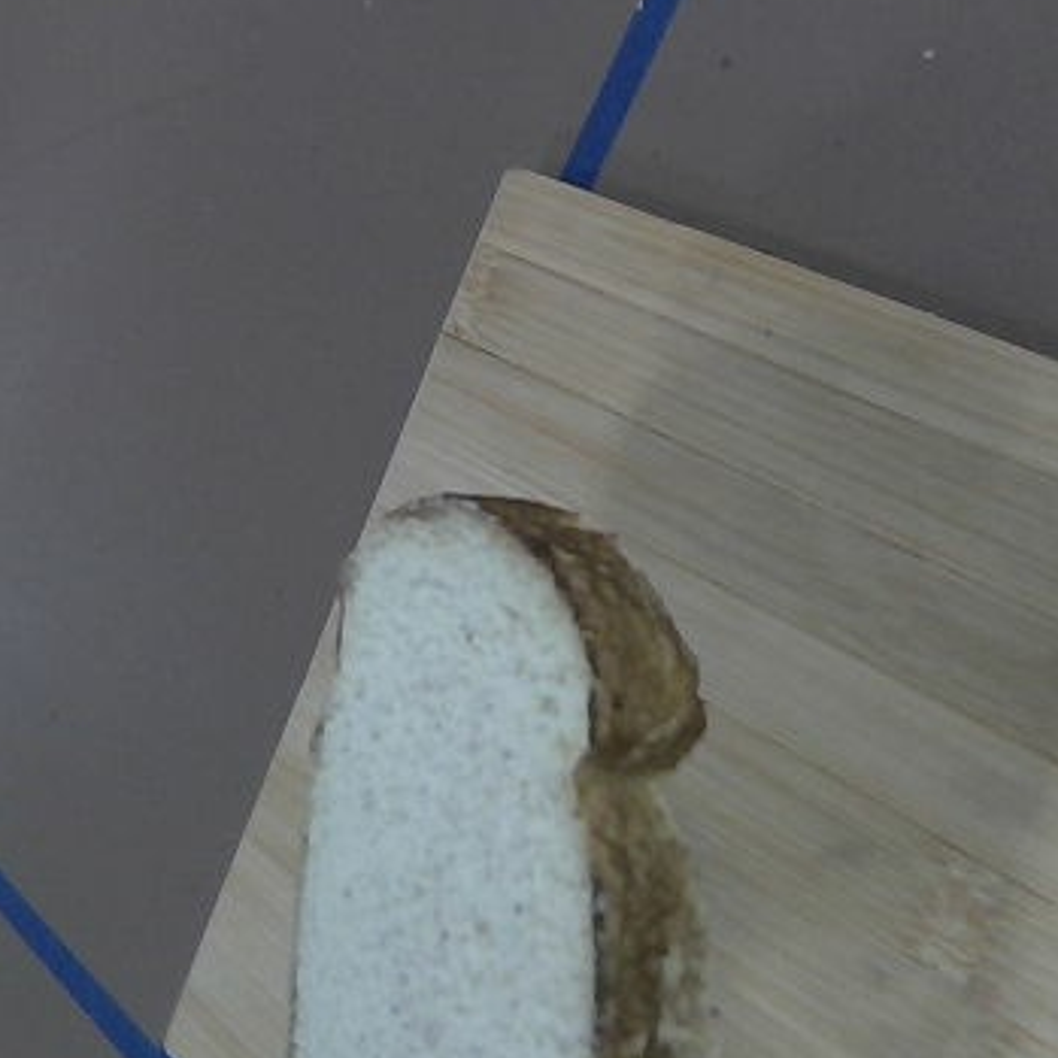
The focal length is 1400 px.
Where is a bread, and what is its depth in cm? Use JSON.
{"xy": [498, 1014], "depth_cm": 15.3}
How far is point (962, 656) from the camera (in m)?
0.260
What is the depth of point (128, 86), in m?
0.433
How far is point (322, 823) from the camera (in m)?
0.173
